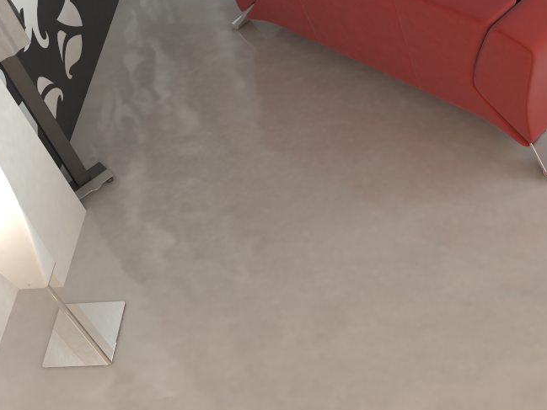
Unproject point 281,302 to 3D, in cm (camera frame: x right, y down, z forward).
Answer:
(3, 37, 283)

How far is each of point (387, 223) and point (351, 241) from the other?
0.16 m

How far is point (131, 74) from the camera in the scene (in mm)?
3935

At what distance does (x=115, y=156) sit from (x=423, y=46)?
5.04 ft

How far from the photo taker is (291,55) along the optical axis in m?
3.76

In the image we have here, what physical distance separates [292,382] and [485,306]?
743 millimetres

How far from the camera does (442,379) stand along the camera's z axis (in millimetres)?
2493

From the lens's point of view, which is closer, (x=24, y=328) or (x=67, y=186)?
(x=24, y=328)

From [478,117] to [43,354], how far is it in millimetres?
2042

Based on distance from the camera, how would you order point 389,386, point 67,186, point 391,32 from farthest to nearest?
point 67,186 → point 391,32 → point 389,386

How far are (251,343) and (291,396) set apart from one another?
0.88 ft

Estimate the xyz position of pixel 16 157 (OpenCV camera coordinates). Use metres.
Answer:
(-0.96, -0.18, 2.85)

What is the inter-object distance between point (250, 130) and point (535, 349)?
164cm

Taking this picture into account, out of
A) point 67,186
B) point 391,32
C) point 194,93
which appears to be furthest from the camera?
point 194,93

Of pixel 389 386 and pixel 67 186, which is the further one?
pixel 67 186

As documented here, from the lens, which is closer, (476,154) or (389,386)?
(389,386)

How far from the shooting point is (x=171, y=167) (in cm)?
343

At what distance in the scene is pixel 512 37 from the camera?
2.44 metres

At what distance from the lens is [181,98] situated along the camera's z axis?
3729 mm

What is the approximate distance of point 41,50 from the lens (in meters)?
3.50

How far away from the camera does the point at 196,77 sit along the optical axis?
3804 millimetres

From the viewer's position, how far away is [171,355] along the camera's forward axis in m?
2.79

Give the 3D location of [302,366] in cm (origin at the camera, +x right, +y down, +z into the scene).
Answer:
(10, 57, 264)
